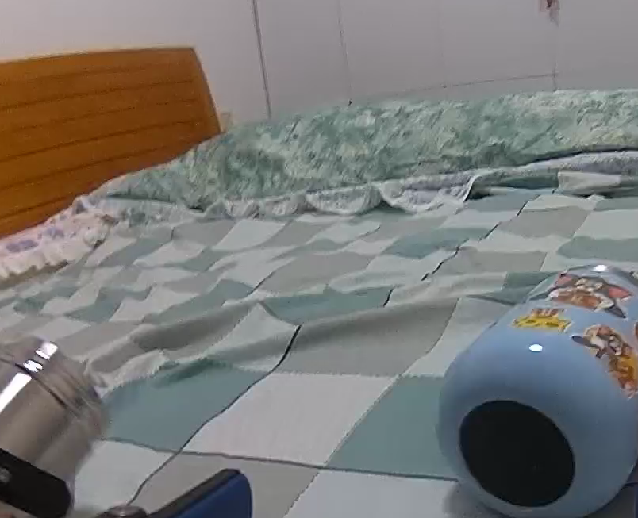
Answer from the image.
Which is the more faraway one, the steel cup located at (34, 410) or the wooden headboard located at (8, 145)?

the wooden headboard

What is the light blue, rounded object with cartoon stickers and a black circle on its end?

It looks like a cup or bottle lying on its side.

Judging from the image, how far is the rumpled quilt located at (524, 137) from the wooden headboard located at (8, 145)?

roughly 1436 mm

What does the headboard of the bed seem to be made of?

It seems to be made of wood.

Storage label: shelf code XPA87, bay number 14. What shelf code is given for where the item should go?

XPA87

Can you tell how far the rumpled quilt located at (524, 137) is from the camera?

roughly 953 mm

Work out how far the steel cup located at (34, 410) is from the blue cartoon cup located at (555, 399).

roughly 205 mm

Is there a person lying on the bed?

No, there isn't.

